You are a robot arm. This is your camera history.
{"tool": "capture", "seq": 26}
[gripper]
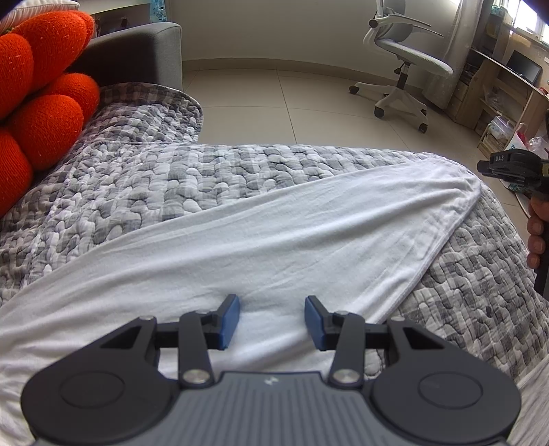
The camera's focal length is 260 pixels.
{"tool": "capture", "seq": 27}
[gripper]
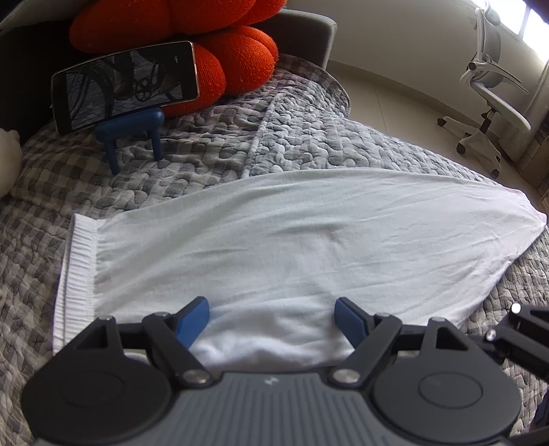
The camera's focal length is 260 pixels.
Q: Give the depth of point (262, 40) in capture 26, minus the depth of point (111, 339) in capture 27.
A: 136.6 cm
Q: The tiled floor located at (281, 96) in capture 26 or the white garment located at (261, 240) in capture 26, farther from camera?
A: The tiled floor
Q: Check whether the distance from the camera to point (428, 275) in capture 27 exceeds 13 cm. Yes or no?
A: Yes
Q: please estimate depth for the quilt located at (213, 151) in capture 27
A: 25.6 cm
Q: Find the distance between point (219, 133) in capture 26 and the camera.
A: 102.2 cm
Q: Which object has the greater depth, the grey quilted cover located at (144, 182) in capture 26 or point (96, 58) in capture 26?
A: Point (96, 58) in capture 26
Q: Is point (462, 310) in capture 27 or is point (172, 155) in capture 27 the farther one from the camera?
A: Point (172, 155) in capture 27
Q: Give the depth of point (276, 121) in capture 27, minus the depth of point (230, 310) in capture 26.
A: 17.8 cm
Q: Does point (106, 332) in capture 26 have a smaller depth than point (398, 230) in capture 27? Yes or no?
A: Yes
